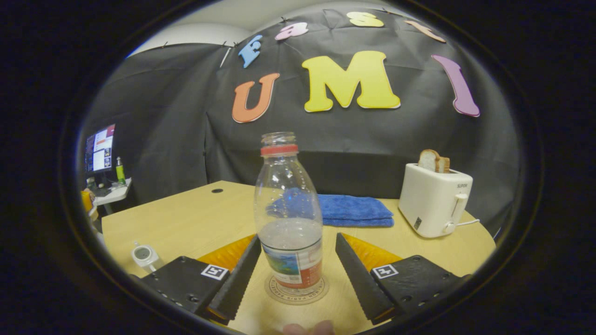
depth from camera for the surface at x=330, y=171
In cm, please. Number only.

52.0

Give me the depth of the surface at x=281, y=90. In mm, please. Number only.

565

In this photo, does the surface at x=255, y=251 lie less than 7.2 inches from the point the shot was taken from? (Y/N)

Y

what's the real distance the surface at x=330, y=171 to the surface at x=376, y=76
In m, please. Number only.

0.452

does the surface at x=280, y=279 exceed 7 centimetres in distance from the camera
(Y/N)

Y

